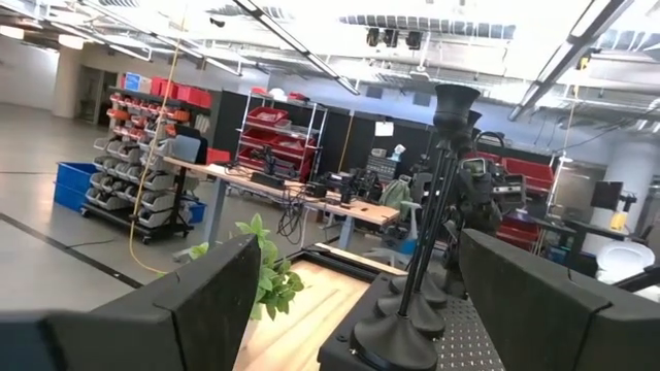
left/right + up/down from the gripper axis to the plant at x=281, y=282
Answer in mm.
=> Left: 73 mm, down: 188 mm.
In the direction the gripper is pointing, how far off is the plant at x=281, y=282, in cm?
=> About 24 cm.
